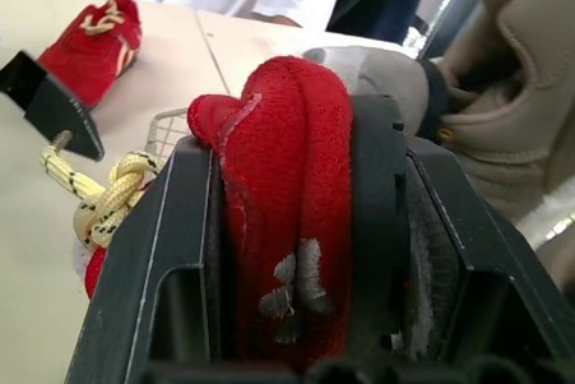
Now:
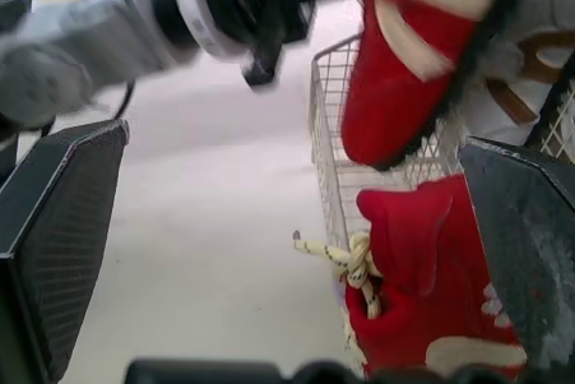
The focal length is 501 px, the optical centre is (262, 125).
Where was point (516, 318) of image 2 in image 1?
on the gripper
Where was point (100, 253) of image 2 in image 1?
on the gripper
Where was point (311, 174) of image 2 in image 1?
hidden
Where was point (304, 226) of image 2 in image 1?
hidden
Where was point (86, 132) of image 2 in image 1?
on the gripper
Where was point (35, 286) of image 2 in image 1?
on the gripper
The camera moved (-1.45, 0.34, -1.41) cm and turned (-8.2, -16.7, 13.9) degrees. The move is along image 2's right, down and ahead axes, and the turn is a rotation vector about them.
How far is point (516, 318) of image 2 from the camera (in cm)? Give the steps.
In image 1: it moves with the camera, so can't triangulate
Estimated depth ~ 8.1 cm
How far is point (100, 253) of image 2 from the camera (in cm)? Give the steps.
In image 1: it moves with the camera, so can't triangulate
Estimated depth ~ 8.8 cm
